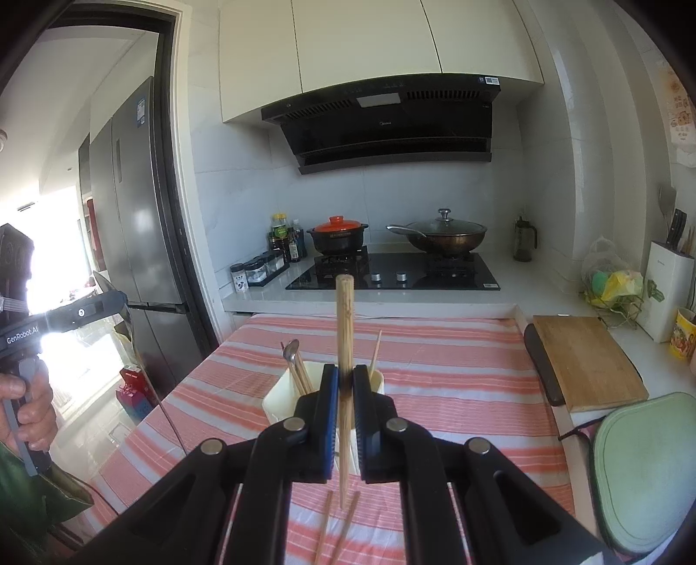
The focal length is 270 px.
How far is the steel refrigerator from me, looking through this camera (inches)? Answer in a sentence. I'd say 45.2 inches.
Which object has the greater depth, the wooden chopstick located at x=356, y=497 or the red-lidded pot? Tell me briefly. Looks like the red-lidded pot.
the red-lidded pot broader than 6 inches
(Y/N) Y
